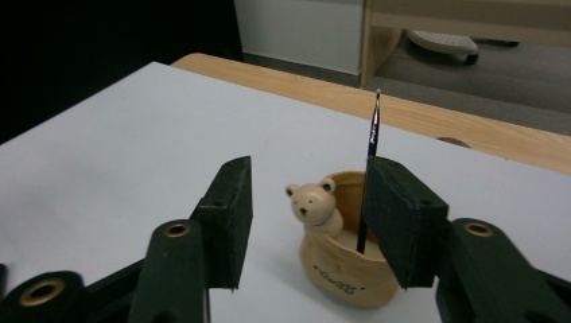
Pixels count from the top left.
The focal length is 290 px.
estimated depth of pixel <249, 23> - 161 cm
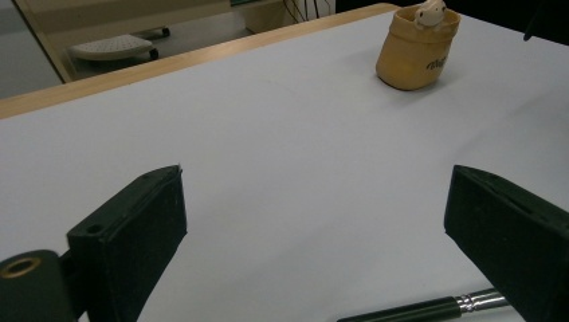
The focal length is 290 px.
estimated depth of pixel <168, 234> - 8 cm
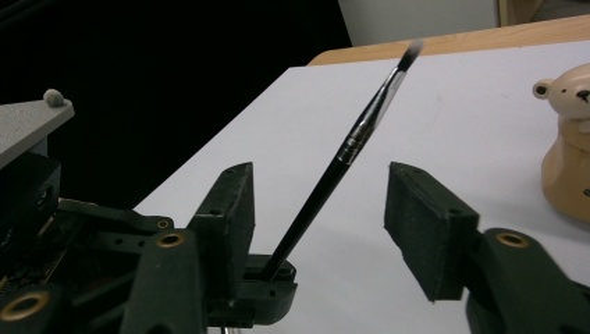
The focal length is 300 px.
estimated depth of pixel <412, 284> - 20 cm
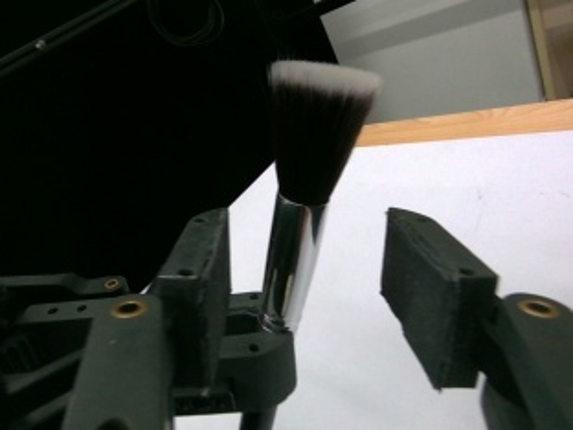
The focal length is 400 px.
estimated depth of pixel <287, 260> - 10 cm
